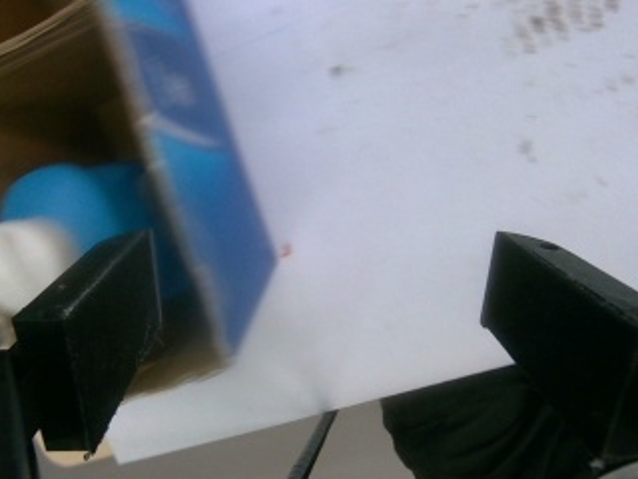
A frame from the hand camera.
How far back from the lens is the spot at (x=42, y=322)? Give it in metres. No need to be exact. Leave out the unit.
0.06

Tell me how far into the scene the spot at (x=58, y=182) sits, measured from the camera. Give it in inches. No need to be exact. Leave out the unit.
6

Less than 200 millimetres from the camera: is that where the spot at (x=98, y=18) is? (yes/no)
Yes.

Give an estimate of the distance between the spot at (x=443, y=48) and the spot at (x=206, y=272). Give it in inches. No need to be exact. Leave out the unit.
9

